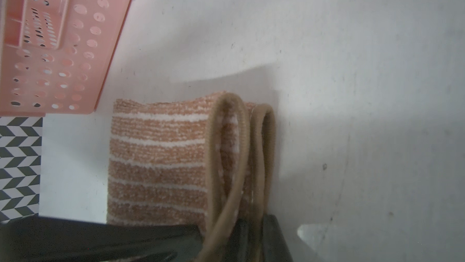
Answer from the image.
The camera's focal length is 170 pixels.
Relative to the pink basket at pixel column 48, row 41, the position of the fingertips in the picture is lower.
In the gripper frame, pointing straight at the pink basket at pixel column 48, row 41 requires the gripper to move up.
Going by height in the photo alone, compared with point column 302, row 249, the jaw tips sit higher.
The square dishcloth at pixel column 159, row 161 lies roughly 5 centimeters from the fingertips.
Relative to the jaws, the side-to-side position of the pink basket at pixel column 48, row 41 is 19 centimeters to the left.
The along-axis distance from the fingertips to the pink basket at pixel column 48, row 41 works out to 13 centimeters.
